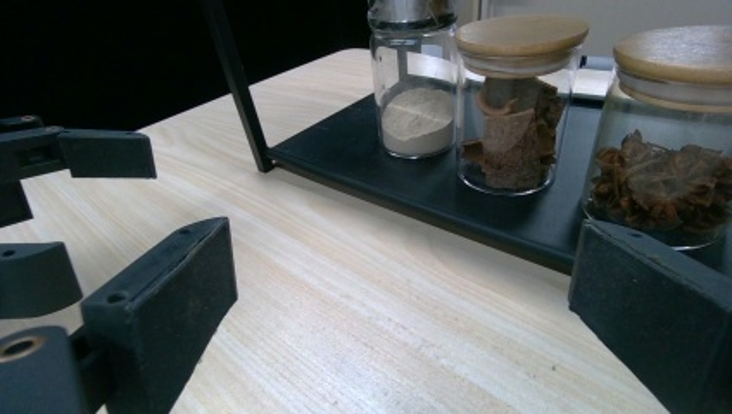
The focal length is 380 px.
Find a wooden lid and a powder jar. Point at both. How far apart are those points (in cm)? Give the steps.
Wooden lid: at (525, 35), depth: about 18.7 cm
Powder jar: at (413, 23), depth: about 21.9 cm
Gap in the image plane: about 5.7 cm
Depth gap = 21.9 - 18.7 = 3.2 cm
Distance = sqrt(gap in the image plane^2 + depth gap^2) = sqrt(5.7^2 + 3.2^2) = 6.5 cm
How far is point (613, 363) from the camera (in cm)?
14.7
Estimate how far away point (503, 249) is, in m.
0.202
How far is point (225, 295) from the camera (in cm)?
7.9
